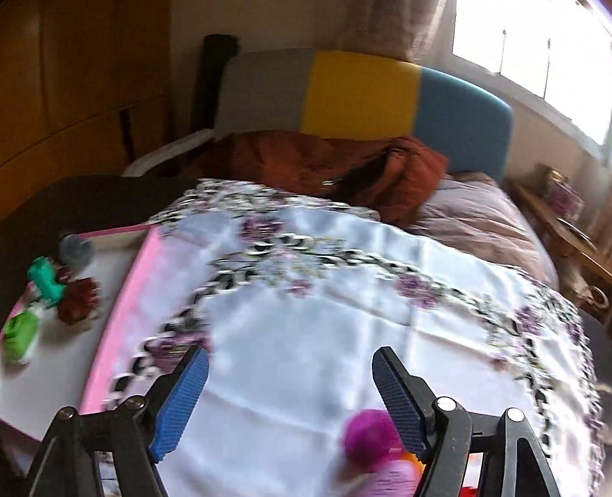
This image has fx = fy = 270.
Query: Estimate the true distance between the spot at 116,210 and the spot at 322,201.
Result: 393 mm
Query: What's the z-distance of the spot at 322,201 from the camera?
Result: 468 mm
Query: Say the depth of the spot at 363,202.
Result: 604 mm
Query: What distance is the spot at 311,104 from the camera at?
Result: 832 mm
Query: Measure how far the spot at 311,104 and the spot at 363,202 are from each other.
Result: 473 mm
